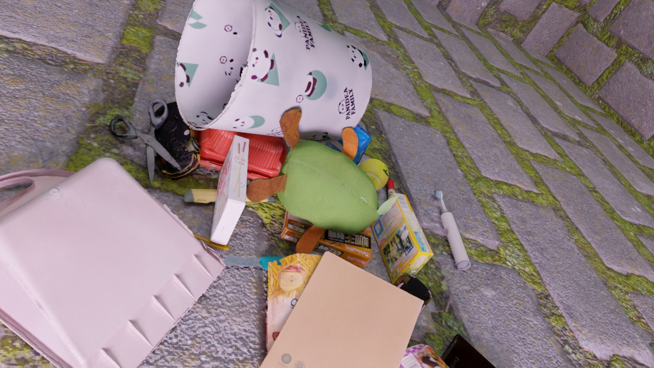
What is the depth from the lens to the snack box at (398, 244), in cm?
80.7
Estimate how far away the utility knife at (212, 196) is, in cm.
75.5
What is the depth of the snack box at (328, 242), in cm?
78.2
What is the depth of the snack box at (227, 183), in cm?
69.3
